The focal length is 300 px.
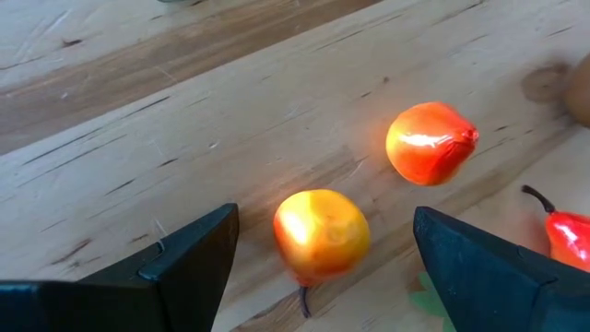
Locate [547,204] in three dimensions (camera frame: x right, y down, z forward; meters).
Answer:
(0.103, 0.015, 0.122)

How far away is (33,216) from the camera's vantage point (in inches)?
3.35

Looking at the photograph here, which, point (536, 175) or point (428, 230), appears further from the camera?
point (536, 175)

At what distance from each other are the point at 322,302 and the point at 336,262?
2.9cm

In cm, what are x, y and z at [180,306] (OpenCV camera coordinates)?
(-2.6, 3.1, 6.6)

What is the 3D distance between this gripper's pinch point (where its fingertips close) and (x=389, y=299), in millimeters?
38

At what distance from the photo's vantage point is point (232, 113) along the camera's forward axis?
96 mm

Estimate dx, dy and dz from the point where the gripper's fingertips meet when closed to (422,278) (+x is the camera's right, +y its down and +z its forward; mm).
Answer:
(38, 23, 4)

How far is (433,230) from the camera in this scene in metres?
0.09

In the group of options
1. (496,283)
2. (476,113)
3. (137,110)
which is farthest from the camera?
(476,113)

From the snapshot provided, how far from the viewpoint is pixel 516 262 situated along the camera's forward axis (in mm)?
64

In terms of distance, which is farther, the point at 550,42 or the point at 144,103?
the point at 550,42

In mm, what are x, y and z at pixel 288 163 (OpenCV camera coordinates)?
(-3, -2, 100)

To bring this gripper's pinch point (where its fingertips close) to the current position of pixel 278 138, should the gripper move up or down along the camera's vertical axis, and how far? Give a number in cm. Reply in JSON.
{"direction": "up", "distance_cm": 2.9}

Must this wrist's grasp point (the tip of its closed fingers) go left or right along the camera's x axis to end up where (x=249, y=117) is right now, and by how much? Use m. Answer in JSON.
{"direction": "left", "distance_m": 0.026}

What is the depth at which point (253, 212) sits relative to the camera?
0.323 feet

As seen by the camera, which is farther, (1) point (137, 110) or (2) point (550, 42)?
(2) point (550, 42)

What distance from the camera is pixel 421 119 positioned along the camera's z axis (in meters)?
0.10

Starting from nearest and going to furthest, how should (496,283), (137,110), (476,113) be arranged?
(496,283) < (137,110) < (476,113)

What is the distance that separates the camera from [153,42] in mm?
90

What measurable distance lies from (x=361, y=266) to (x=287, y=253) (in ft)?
0.11

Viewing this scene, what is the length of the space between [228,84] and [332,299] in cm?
8.2

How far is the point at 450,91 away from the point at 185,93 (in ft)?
0.31

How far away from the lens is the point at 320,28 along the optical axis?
10.1cm

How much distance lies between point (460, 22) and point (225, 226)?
0.373 ft

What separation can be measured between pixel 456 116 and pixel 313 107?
4.6 centimetres

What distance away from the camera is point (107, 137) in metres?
0.09
